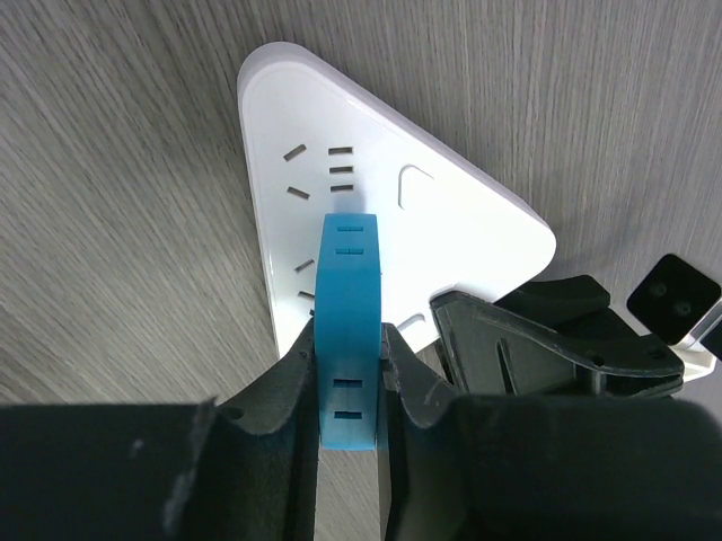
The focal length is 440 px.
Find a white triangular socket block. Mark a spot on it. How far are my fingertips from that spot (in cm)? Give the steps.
Where the fingertips would meet: pixel (352, 327), depth ≈ 14.9 cm
White triangular socket block: pixel (329, 149), depth ≈ 13.4 cm
Ahead = object depth − fingertip depth = 13.4 − 14.9 = -1.5 cm
Right of the fingertips ≈ -0.6 cm
Down from the fingertips ≈ -5.6 cm
Straight-line distance = √(ahead² + right² + down²) = √((-1.5)² + (-0.6)² + (-5.6)²) = 5.8 cm
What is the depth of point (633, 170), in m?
0.26
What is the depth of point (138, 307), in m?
0.18
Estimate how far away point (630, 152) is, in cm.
25.4
